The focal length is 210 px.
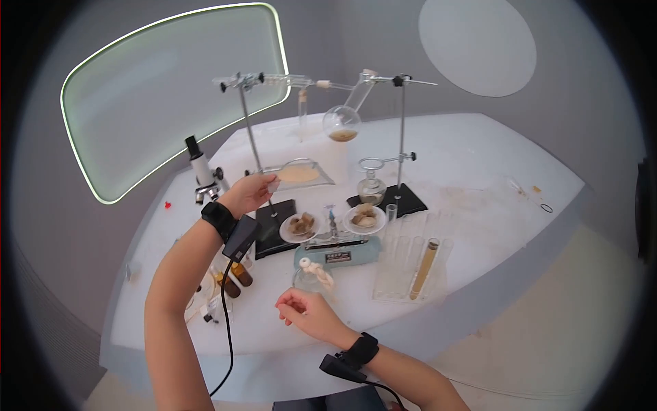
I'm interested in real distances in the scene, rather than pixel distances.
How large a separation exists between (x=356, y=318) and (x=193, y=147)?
484 millimetres

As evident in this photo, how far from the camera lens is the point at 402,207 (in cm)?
54.6

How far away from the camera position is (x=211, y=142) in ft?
3.323

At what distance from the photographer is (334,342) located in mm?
248

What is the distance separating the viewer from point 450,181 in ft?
2.012

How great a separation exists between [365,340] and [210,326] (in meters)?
0.324

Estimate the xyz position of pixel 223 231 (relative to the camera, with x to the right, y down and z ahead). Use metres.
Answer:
(-0.159, 0.031, 0.281)

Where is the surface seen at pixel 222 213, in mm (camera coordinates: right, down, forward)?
(-158, 3, 278)

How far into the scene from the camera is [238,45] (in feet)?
4.261

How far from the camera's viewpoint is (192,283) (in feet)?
0.746

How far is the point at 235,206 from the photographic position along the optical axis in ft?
0.998

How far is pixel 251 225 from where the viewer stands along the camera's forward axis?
0.296 meters

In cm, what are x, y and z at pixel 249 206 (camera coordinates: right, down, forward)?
(-13.5, -0.8, 33.2)

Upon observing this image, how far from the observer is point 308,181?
1.306 feet
